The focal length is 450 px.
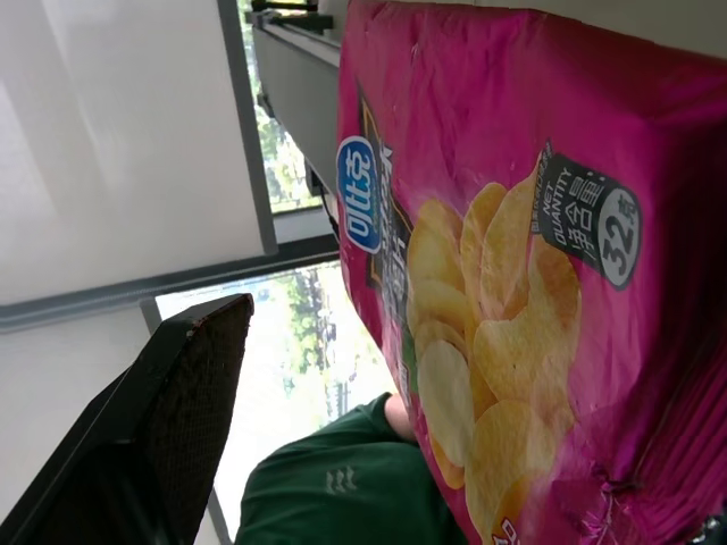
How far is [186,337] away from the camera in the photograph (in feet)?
0.236

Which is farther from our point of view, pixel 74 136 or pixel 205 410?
pixel 74 136

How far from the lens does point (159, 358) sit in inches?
2.73

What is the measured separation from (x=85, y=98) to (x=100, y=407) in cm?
72.9

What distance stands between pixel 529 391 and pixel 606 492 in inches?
0.83

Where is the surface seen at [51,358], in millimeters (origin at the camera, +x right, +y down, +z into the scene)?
(-568, 154, 805)

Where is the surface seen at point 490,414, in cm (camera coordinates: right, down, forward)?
(2.9, 3.3, 10.4)

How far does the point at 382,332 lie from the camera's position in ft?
0.644

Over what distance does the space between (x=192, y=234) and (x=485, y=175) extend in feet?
2.535

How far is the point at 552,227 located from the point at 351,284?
162 millimetres

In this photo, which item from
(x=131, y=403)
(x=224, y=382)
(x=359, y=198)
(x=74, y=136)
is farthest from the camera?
(x=74, y=136)

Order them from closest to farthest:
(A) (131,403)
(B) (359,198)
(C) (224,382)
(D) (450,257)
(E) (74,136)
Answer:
(A) (131,403) → (C) (224,382) → (D) (450,257) → (B) (359,198) → (E) (74,136)

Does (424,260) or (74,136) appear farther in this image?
(74,136)

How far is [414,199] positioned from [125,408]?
89mm

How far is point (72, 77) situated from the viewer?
61.9 cm

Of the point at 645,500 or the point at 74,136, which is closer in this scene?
the point at 645,500

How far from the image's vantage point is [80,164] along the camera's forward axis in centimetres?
68.0

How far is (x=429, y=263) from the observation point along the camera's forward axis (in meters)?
0.126

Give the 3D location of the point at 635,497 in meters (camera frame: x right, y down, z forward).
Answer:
(0.041, 0.034, 0.066)

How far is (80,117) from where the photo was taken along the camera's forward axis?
0.647 metres

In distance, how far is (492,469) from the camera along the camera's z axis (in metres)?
0.106

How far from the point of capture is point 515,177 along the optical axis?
0.268 ft

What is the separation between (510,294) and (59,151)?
2.545ft
